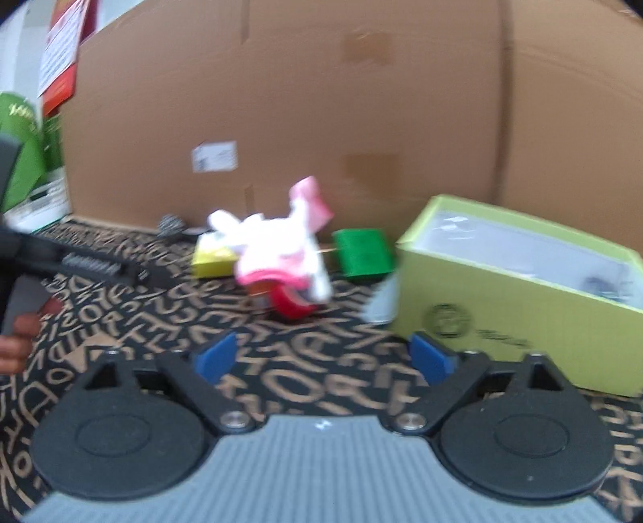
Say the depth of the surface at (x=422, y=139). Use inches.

About 11.8 in from the camera.

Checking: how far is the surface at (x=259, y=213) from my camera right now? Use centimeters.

Roughly 39.5 cm.

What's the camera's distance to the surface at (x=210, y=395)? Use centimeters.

Estimated at 6.6 cm.

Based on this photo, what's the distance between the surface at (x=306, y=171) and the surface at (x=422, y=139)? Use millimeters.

About 145 mm, straight-line.

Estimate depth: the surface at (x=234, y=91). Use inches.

Roughly 13.2 in from the viewpoint.

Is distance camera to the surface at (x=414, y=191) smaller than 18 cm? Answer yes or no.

no

